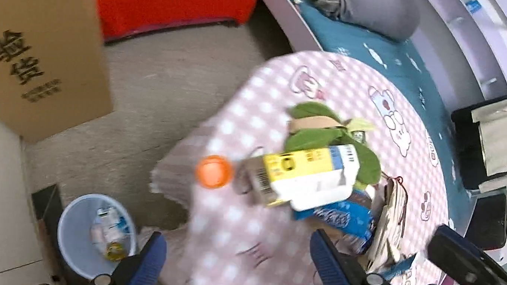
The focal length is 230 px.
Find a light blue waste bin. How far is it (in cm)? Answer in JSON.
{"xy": [95, 234], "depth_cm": 68.7}
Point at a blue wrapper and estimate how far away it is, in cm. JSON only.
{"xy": [343, 219], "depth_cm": 21.0}
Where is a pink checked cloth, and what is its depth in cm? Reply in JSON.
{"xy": [257, 253], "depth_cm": 21.0}
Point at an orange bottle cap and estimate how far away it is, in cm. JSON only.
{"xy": [214, 171], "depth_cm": 20.2}
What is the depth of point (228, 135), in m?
0.223
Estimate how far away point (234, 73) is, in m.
1.057
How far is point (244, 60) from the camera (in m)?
1.091
